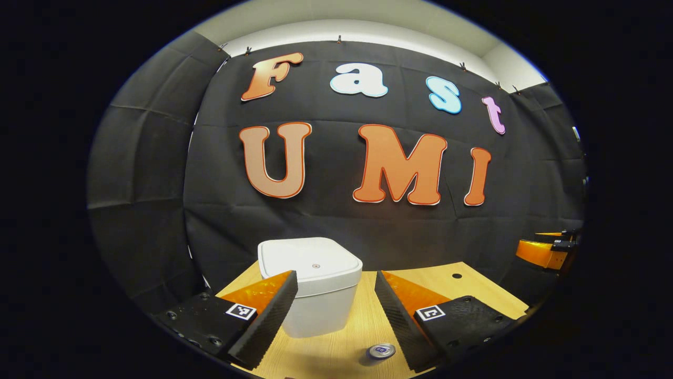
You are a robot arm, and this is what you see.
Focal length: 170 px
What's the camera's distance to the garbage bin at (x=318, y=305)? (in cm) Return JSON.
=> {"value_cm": 28.5}
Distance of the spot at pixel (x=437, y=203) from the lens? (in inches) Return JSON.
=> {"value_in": 23.9}
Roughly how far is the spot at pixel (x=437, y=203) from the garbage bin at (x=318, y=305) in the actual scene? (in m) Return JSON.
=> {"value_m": 0.606}
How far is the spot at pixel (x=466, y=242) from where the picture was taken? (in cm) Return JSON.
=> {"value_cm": 65.7}
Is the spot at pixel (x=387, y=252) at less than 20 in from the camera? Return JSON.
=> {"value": false}
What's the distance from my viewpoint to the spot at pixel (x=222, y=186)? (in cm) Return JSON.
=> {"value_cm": 60.9}
